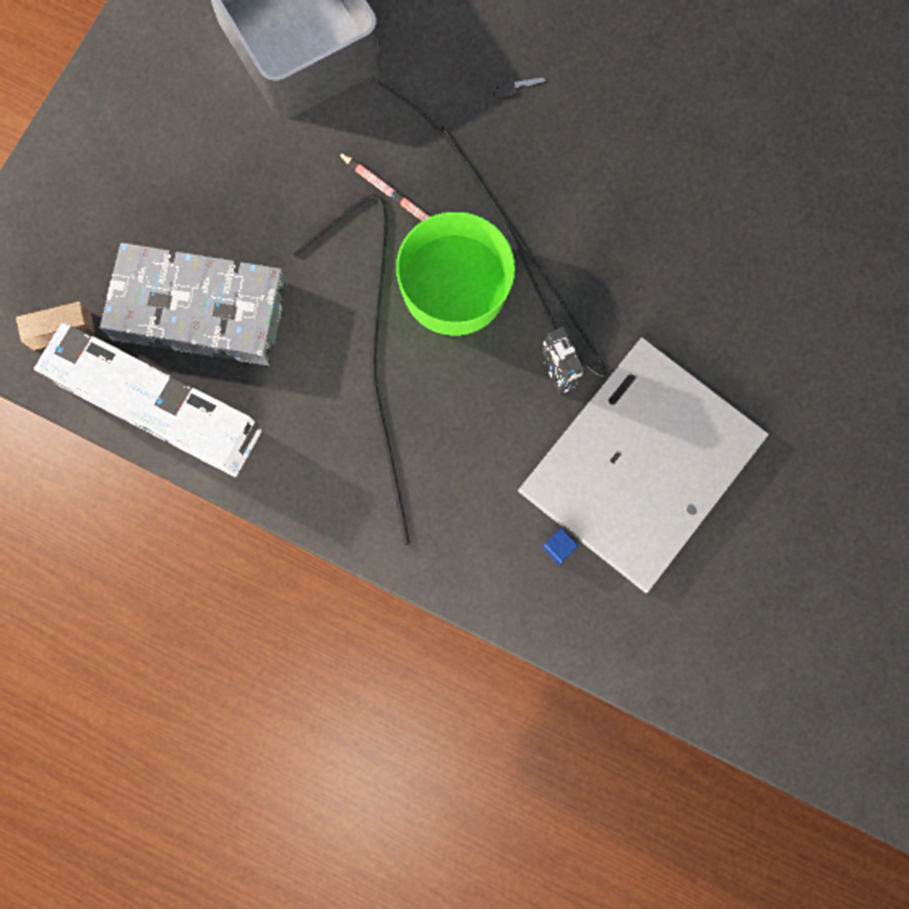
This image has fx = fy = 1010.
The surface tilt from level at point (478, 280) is 0 deg.
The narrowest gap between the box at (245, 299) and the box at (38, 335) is 1.8 cm.
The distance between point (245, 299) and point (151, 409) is 14.2 cm.
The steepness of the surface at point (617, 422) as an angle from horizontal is 0 deg.
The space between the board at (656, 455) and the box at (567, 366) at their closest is 2.1 cm.
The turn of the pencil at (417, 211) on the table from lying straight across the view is 38 deg.
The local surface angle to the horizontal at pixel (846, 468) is 0 deg.
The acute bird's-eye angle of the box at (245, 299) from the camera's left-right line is 9 deg.
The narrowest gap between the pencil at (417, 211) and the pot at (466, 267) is 0.6 cm.
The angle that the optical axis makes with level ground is 79 deg.
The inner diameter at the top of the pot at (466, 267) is 11.1 cm.
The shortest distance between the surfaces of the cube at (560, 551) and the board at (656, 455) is 0.5 cm.
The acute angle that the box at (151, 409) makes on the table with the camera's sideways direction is 27 deg.
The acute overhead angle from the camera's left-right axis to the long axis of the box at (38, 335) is 15 deg.
